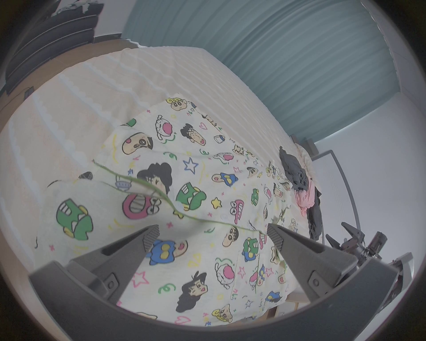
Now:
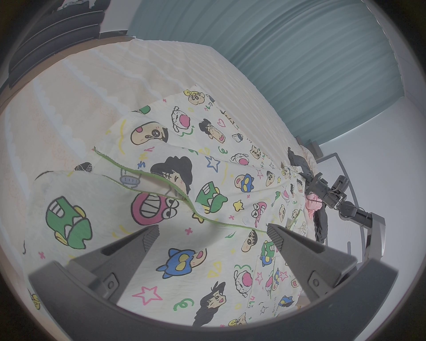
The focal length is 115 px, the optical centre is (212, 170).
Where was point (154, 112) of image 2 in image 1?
[139, 123]
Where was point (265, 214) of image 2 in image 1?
[246, 211]
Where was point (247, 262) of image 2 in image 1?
[228, 256]
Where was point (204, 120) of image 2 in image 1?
[186, 125]
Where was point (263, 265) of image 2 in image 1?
[246, 260]
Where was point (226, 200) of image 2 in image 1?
[204, 198]
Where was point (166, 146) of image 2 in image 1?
[150, 154]
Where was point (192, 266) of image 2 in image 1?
[175, 255]
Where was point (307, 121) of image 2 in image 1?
[302, 119]
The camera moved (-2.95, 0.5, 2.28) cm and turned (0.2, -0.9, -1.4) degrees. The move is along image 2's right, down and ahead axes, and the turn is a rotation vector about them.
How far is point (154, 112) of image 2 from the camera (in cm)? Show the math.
Match in image 1: (139, 123)
Lens distortion: too large to triangulate
Depth: about 14.6 cm
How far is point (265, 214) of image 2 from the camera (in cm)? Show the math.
Match in image 1: (246, 211)
Lens distortion: too large to triangulate
Depth: about 21.9 cm
